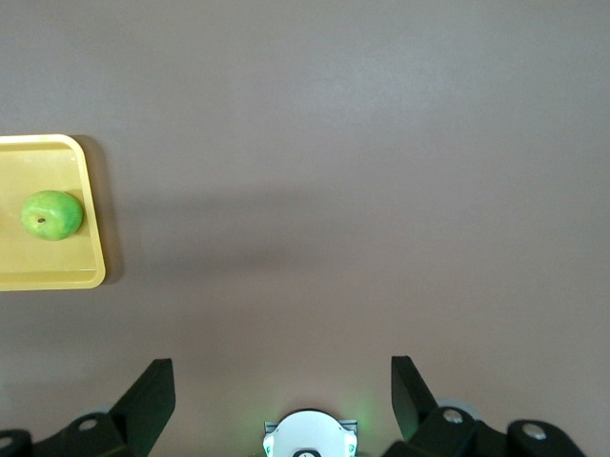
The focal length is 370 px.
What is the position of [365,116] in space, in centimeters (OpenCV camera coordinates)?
(9.3, -18.1, 58.7)

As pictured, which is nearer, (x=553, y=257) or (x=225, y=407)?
(x=553, y=257)

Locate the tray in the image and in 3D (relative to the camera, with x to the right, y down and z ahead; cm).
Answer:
[48, 162], at (-43.6, -11.4, 61.5)

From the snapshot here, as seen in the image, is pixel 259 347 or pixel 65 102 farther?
pixel 259 347

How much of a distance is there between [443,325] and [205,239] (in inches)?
18.15

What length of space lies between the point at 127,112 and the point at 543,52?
0.658m

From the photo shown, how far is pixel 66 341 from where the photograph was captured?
0.710 m

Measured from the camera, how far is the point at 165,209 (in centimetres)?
63.6

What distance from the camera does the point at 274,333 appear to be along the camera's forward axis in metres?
0.693

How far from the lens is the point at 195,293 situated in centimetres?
67.6

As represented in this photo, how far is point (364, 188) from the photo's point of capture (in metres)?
0.617

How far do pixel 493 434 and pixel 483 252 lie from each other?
596 millimetres

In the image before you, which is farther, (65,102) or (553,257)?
(553,257)

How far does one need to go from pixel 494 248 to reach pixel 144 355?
2.234 ft

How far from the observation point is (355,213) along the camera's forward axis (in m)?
0.629

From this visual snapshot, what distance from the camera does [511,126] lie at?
585 millimetres

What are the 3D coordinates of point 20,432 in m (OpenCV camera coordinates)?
(-0.079, 0.056, 0.101)

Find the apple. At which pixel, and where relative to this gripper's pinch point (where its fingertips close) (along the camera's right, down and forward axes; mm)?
(52, 215), offset (-389, -82, 411)

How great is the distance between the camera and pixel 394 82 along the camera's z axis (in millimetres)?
572
